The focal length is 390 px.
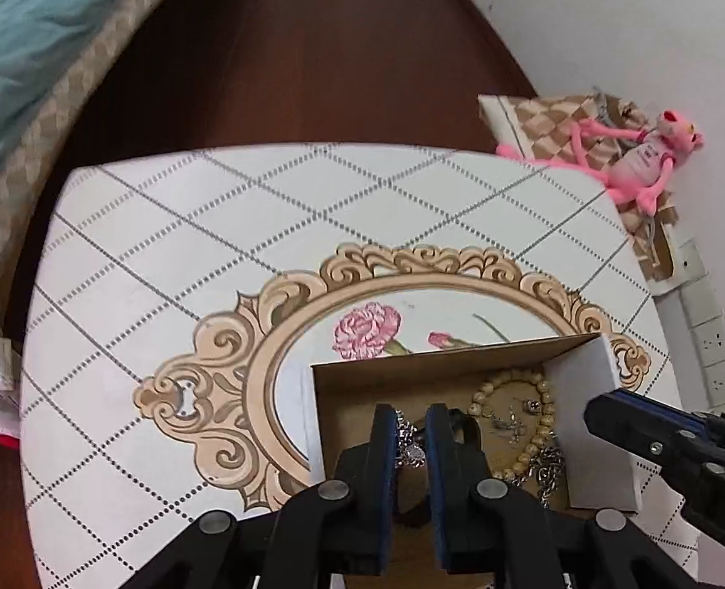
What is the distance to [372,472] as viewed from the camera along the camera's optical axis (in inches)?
3.38

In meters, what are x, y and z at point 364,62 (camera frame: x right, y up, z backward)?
(-0.013, 0.770, -1.113)

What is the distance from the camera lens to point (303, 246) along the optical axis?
10.90 inches

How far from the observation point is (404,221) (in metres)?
0.30

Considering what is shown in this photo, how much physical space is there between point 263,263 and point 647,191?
2.214ft

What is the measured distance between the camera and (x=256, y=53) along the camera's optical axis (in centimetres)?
106.5

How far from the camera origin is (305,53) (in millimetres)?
1096

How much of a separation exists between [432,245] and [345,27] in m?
1.34

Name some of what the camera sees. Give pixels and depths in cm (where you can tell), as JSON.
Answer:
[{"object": "open cardboard box", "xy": [582, 380], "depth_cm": 21.7}, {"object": "table", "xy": [154, 277], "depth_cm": 25.1}, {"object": "wooden bead bracelet", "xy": [543, 428]}, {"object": "silver chain", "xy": [408, 450]}]

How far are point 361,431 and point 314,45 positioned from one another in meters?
1.31

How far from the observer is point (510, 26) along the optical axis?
112.6 cm

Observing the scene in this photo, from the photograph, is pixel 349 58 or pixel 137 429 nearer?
pixel 137 429

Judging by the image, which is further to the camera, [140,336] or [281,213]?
[281,213]

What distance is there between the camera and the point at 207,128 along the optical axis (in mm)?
904

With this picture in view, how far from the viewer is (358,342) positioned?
254 millimetres

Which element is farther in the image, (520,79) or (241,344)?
(520,79)

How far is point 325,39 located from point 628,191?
1.10 meters

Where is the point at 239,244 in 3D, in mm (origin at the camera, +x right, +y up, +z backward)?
(-90, 37, -271)
